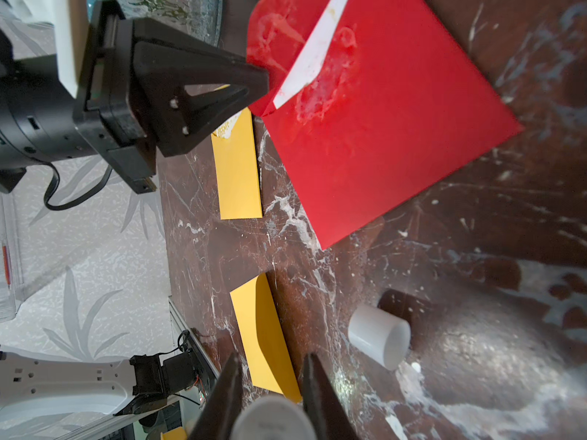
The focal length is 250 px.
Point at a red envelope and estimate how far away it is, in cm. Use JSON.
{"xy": [400, 112], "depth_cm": 11.8}
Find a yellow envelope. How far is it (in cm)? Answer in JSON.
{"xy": [233, 139], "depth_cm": 27.2}
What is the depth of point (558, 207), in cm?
8.3
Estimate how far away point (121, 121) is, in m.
0.127
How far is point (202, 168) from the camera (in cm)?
38.2
